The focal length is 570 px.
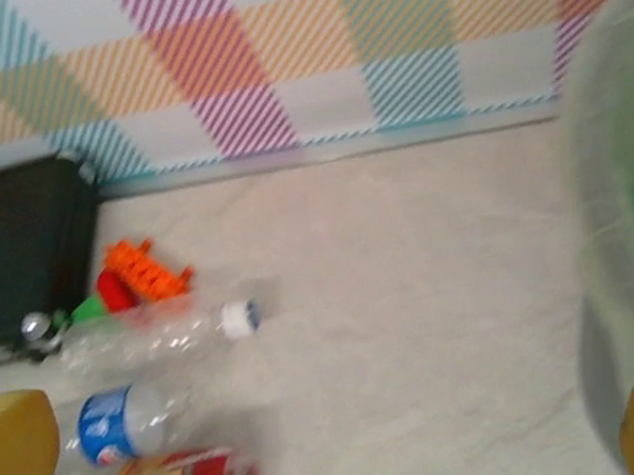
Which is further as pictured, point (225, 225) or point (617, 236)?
point (225, 225)

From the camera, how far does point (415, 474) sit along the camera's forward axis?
0.417 metres

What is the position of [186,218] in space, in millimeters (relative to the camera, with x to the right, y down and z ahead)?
(-134, -20, 591)

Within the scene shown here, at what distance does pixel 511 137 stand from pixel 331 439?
0.313 meters

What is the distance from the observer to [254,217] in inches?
22.34

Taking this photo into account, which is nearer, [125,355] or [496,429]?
[496,429]

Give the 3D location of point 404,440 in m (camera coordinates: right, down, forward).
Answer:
(0.065, 0.150, 0.429)

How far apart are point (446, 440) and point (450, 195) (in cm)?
21.1

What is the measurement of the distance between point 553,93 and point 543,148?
77mm

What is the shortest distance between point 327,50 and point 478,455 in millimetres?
352

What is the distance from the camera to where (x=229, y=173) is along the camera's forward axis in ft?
2.009

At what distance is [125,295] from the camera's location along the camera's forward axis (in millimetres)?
534

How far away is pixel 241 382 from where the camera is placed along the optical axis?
488mm

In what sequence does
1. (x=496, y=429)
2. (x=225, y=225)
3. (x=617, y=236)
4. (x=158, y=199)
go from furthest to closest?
(x=158, y=199) > (x=225, y=225) > (x=496, y=429) > (x=617, y=236)

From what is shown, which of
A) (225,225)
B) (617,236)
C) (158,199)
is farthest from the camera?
(158,199)

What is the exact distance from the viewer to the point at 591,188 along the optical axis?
17.9cm

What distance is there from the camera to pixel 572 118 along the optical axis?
190 mm

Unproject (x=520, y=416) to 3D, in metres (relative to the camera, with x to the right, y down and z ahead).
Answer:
(0.147, 0.128, 0.415)

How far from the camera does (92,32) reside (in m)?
0.484

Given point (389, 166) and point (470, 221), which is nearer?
point (470, 221)

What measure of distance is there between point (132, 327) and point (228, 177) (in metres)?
0.192

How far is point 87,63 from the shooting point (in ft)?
1.686

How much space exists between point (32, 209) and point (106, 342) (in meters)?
0.171
